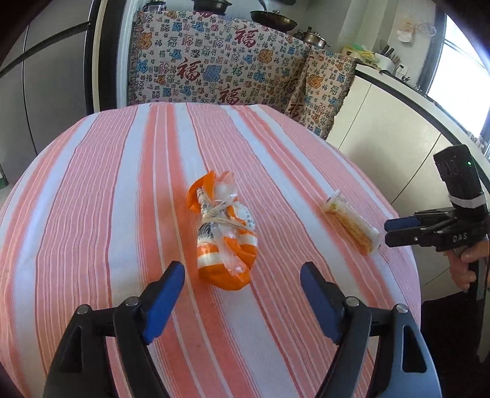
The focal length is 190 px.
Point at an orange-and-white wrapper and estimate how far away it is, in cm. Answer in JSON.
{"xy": [227, 241], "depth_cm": 13.3}
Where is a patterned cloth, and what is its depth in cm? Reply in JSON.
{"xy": [186, 55], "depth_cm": 62.5}
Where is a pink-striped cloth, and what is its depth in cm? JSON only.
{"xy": [96, 219], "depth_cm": 14.4}
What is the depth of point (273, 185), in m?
0.24
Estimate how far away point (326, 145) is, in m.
0.39
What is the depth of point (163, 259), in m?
0.14
